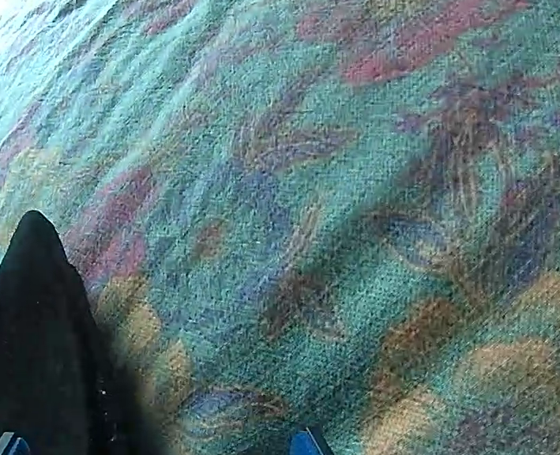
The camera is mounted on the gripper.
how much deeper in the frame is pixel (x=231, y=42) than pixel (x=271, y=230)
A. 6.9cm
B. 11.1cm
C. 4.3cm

C

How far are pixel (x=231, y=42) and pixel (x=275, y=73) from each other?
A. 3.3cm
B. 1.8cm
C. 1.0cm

A

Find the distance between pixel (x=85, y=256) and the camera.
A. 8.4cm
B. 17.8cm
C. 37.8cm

B

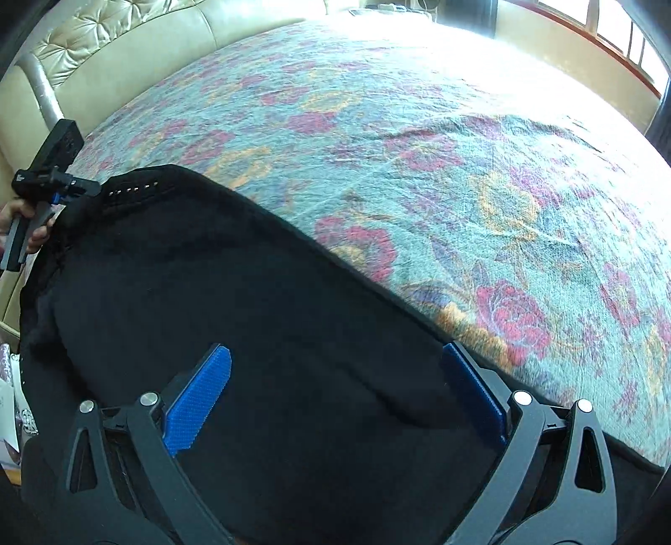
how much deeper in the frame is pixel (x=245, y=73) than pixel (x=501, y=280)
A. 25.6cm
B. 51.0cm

A

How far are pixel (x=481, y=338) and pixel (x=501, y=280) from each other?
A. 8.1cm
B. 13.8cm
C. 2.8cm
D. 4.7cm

D

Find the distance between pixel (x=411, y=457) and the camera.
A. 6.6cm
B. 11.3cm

B

